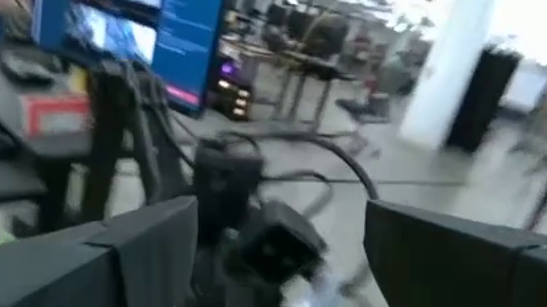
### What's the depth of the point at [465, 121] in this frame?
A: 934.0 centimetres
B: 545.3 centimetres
B

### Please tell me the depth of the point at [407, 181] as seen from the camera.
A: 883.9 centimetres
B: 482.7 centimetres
B

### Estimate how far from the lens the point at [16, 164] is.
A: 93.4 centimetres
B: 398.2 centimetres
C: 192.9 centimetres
A

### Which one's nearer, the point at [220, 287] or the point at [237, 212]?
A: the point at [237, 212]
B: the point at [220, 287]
B

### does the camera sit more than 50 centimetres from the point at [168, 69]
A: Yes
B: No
A

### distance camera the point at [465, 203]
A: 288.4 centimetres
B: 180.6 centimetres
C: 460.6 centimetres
C

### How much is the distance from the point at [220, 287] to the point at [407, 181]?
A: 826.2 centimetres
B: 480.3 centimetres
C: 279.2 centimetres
B

